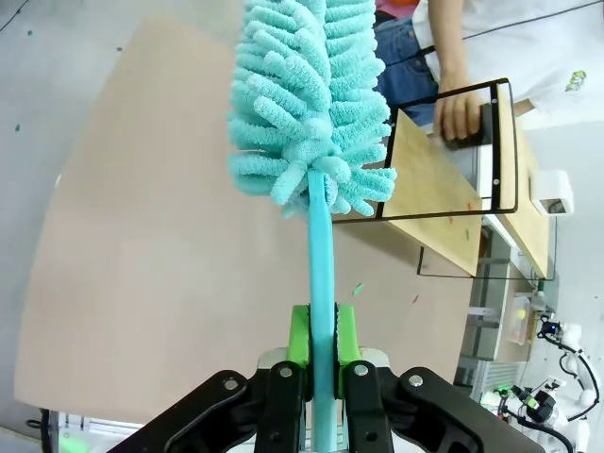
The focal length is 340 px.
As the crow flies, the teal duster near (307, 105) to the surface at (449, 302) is 39.6in.
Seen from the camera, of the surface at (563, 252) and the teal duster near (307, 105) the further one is the surface at (563, 252).
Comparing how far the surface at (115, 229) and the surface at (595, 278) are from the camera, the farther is the surface at (595, 278).
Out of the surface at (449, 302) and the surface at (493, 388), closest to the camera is the surface at (449, 302).
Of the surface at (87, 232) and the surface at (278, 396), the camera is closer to the surface at (278, 396).
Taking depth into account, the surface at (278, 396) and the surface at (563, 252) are 153.0in apart.
